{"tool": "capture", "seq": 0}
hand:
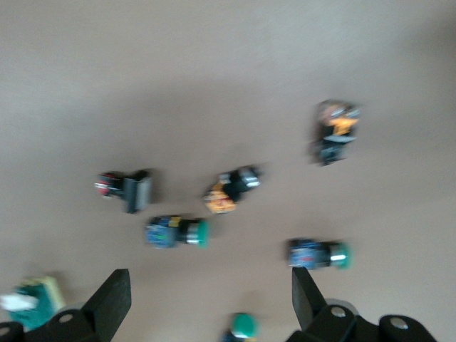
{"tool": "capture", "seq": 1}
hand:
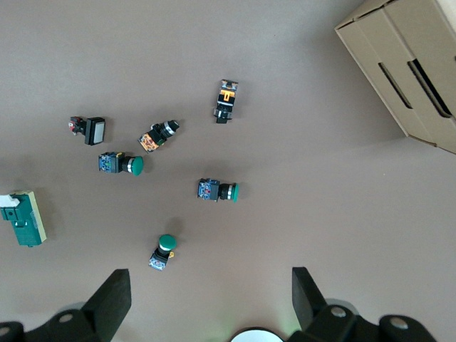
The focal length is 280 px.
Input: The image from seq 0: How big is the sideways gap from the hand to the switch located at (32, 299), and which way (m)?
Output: left by 0.266
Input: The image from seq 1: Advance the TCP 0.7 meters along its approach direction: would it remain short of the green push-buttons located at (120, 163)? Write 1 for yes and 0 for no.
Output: 0
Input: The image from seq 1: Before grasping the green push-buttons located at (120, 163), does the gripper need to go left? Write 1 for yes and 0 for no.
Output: 1
